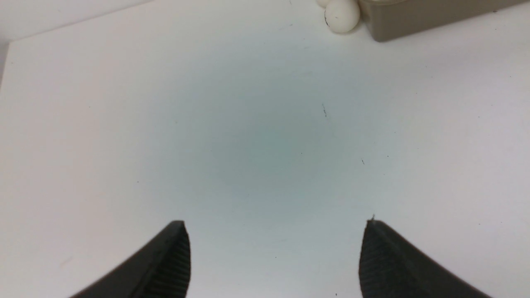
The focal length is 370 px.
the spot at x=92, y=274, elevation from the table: 0.000 metres
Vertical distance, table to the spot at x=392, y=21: 0.043 metres
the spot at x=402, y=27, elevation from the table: 0.026 metres
